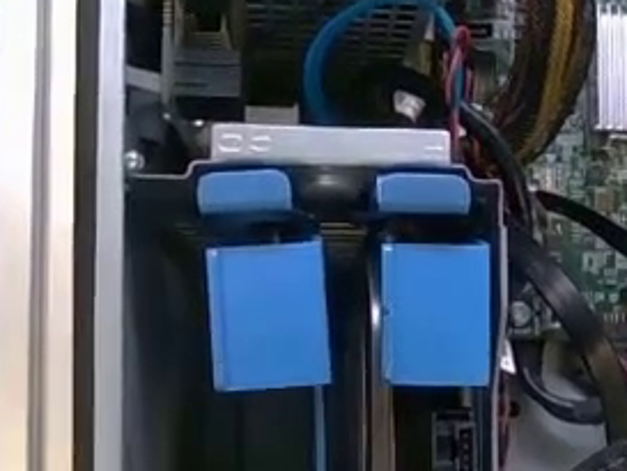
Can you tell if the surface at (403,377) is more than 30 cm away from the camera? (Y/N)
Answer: N.
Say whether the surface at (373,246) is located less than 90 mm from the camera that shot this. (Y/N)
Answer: N.
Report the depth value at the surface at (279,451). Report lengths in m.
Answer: The surface at (279,451) appears at a camera distance of 0.299 m.
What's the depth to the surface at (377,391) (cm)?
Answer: The depth of the surface at (377,391) is 17.0 cm.
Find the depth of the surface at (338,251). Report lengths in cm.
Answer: From the viewpoint of this photo, the surface at (338,251) is 17.7 cm away.
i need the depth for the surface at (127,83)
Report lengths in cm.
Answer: From the lens, the surface at (127,83) is about 16.7 cm away.
